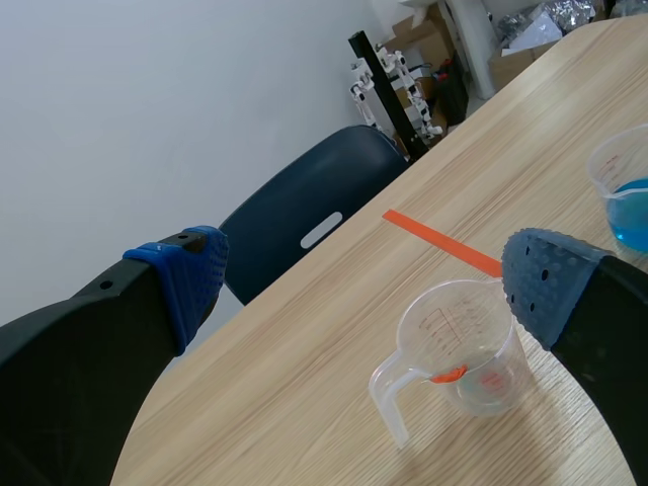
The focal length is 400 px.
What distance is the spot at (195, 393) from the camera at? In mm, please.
557 millimeters
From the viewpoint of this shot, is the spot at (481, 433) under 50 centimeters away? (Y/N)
Y
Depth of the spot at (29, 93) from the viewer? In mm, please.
863 millimeters
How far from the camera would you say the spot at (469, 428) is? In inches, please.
12.9 inches
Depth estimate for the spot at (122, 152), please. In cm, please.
99.9 centimeters
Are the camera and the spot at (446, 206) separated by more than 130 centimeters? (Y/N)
N
